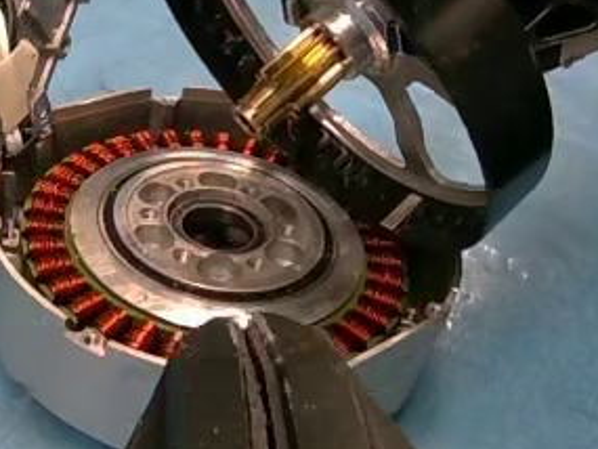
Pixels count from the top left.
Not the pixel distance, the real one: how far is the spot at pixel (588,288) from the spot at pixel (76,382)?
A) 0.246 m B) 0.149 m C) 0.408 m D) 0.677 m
B
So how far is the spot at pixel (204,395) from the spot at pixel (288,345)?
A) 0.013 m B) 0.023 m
A
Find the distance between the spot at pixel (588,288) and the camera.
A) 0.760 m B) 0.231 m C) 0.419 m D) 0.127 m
B
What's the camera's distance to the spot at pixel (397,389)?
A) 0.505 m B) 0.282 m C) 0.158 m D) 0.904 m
C
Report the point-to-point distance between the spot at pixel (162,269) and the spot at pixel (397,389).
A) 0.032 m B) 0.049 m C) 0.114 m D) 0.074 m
B
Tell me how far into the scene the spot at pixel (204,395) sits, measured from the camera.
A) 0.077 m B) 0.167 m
A
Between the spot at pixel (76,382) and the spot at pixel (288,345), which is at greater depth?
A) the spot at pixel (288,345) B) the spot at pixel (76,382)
B
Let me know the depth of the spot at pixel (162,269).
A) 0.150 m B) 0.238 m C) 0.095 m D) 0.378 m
A
